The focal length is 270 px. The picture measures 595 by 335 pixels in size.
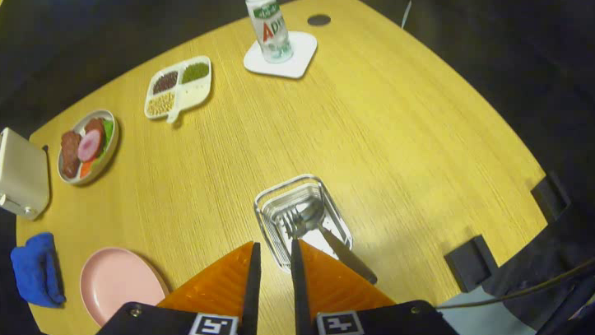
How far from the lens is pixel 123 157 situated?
0.458 metres

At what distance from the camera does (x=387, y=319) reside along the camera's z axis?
0.069 meters

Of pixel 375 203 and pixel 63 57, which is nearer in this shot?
pixel 375 203

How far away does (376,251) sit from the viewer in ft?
1.023

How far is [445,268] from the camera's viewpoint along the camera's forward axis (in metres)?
0.279

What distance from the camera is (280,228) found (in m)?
0.333

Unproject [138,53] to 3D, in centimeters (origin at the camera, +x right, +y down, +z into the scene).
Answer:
(-42.8, -34.4, 57.6)

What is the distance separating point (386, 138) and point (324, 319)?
13.75 inches

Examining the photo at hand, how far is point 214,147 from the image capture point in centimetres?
43.3

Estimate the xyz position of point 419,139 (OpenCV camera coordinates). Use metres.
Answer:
(0.182, -0.044, 0.371)

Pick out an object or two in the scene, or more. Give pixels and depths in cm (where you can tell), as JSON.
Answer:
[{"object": "crumpled blue cloth", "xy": [36, 270]}, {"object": "pink plate", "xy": [116, 282], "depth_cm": 32.5}, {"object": "upright bottle", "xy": [268, 19], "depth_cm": 39.6}, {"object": "cream toaster", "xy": [17, 175]}, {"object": "white coaster", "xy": [300, 53], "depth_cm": 49.4}, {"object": "wire cutlery holder", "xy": [301, 219]}]

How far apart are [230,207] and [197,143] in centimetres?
15.1

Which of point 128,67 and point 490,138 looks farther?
point 128,67

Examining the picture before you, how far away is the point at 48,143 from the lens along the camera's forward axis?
1.753ft

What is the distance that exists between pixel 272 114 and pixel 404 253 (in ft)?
1.043

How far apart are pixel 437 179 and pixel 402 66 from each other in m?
0.256

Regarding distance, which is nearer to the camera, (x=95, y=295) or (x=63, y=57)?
(x=95, y=295)

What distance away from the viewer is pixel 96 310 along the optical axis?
0.294 metres
